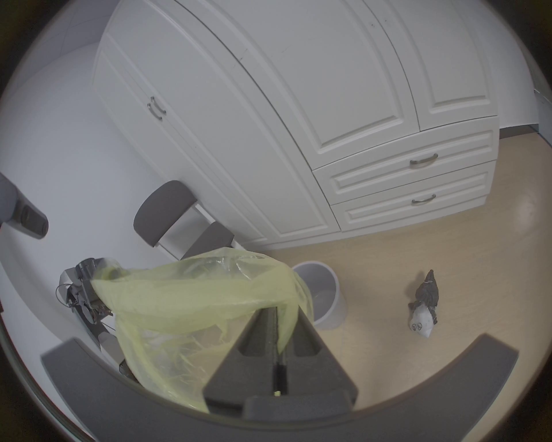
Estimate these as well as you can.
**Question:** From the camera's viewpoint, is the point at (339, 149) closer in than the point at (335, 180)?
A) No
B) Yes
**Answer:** B)

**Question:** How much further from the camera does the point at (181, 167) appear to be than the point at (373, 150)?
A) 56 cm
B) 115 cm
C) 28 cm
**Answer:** C)

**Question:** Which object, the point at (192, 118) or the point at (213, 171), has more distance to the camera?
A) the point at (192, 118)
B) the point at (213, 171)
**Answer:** B)

